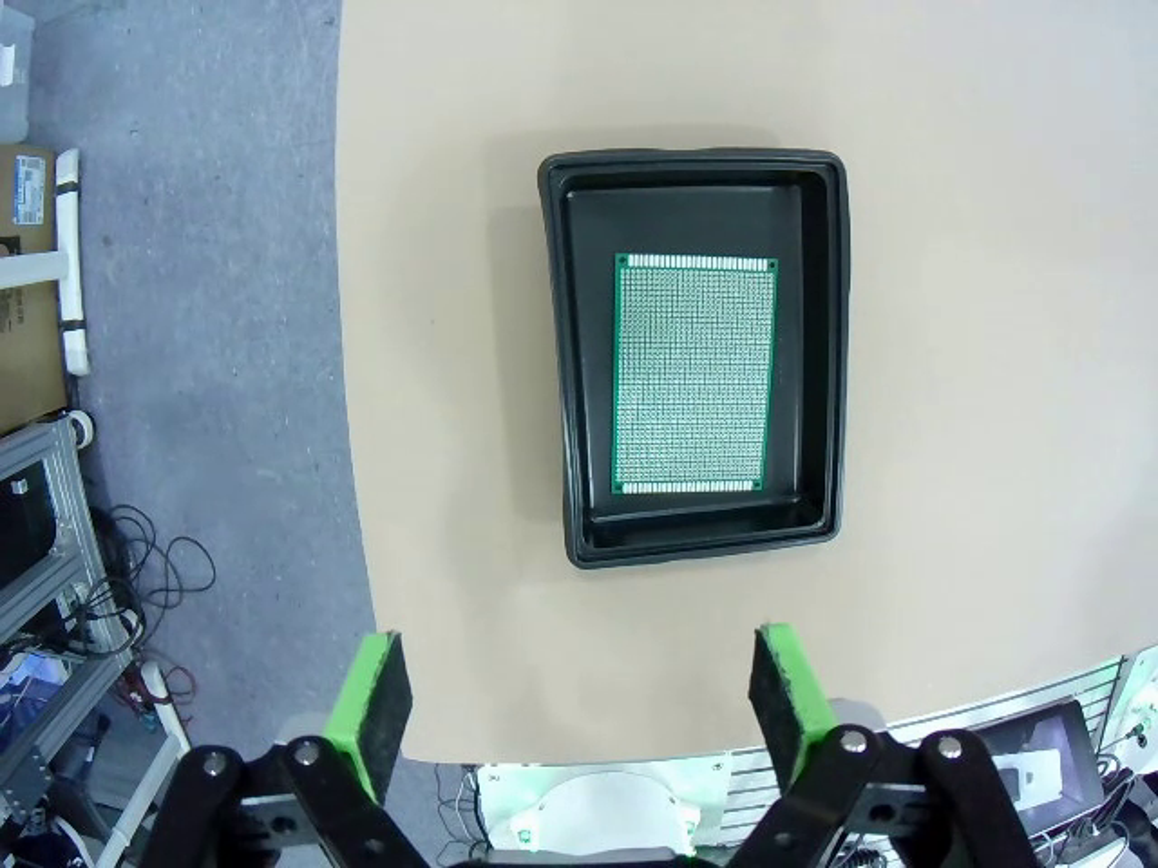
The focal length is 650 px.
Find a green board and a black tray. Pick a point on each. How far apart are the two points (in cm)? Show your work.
Green board: at (693, 315), depth ≈ 30.6 cm
Black tray: at (713, 203), depth ≈ 29.0 cm
Offset in the image plane ≈ 5.3 cm
Depth offset = 30.6 - 29.0 = 1.6 cm
Total distance = sqrt(offset in the image plane^2 + depth offset^2) = sqrt(5.3^2 + 1.6^2) = 5.5 cm
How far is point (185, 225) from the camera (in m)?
1.057
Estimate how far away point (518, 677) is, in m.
0.363
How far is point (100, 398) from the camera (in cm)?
113.8
